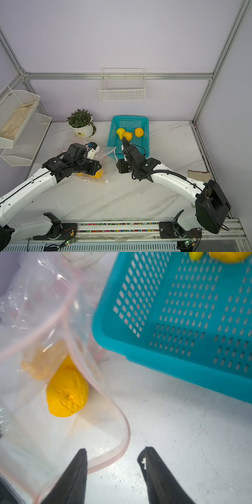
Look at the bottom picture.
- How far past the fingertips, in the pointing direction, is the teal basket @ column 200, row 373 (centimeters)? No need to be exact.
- 5 centimeters
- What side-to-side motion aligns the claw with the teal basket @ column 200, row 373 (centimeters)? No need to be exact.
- Right by 7 centimeters
